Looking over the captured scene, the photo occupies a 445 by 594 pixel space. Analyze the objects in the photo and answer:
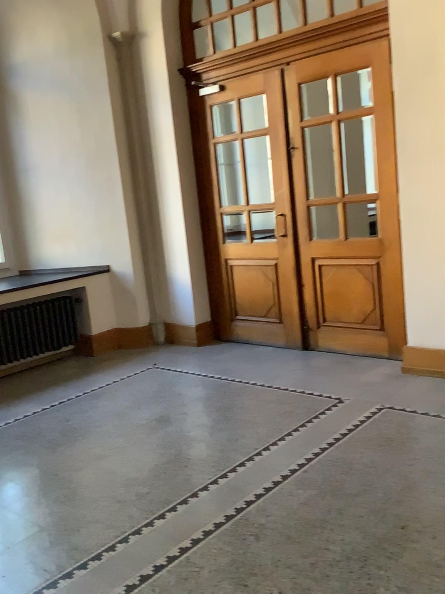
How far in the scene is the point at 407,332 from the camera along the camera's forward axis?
193 inches

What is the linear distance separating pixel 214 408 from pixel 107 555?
1857mm

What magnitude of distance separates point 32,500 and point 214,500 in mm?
1028

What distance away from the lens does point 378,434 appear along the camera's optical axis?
12.6ft

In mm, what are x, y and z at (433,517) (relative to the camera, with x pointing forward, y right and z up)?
(2870, 976, -1020)

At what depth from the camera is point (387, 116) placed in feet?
16.0

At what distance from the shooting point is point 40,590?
2640 millimetres

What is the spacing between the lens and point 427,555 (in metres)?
2.60

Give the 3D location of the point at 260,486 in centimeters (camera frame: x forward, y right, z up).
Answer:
(335, 20, -102)

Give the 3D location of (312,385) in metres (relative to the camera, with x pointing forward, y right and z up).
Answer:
(4.86, 0.71, -0.69)

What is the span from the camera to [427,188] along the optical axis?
4570 mm

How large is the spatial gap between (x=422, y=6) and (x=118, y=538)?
3987 mm

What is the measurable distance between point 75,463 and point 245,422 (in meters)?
1.16

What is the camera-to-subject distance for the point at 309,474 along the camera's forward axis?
342 cm

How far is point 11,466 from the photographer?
3.91 metres

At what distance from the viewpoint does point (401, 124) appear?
4643 mm
